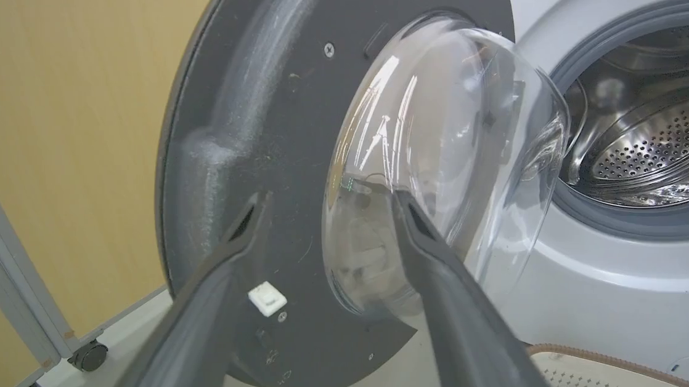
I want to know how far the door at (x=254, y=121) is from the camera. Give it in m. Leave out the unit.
0.159
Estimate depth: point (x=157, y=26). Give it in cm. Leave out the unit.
59.0
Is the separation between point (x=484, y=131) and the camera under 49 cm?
Yes.
